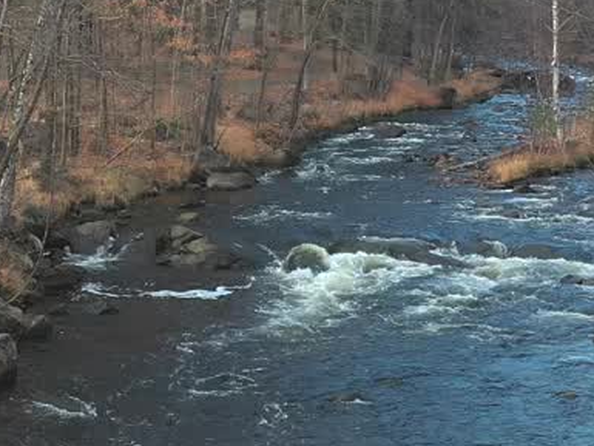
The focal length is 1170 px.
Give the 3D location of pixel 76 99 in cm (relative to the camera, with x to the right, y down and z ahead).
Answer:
(-506, -284, 2676)

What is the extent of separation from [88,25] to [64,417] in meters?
11.5

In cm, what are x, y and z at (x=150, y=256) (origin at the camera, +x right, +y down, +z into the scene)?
(-256, 58, 2044)

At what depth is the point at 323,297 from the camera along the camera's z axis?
1787 cm

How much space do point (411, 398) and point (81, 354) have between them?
432 cm

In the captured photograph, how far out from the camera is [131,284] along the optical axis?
18589mm

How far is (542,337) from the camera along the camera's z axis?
1598 centimetres

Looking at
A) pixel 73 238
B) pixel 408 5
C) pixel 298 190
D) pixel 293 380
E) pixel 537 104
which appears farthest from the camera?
pixel 408 5

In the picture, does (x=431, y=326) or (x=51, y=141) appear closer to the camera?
(x=431, y=326)

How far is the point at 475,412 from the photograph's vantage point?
13078 mm

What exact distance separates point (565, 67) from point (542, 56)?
4.08 metres

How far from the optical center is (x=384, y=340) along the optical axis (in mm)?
15748

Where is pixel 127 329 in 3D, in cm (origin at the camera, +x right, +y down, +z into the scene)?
(-233, 145, 1611)

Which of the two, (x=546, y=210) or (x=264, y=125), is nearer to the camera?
(x=546, y=210)

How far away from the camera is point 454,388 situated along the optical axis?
13.9m

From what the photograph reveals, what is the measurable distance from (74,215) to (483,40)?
35.5 meters

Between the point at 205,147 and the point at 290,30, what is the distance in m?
22.7

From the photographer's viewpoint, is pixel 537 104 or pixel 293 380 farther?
pixel 537 104

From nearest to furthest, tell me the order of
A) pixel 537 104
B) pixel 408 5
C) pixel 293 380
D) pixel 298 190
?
pixel 293 380, pixel 298 190, pixel 537 104, pixel 408 5

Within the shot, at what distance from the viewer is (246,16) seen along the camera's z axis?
181ft

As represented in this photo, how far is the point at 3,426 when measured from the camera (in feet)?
40.7

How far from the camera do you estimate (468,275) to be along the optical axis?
1920cm

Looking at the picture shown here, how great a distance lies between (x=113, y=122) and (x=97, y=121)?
2.82ft
